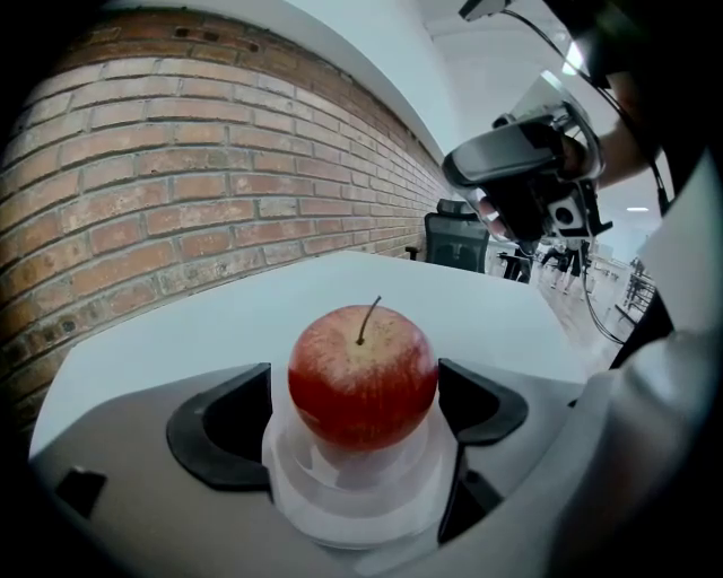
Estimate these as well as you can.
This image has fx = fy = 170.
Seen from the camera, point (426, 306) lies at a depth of 9.7 inches.
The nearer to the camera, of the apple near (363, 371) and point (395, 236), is the apple near (363, 371).
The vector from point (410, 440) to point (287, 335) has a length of 6.4 inches.
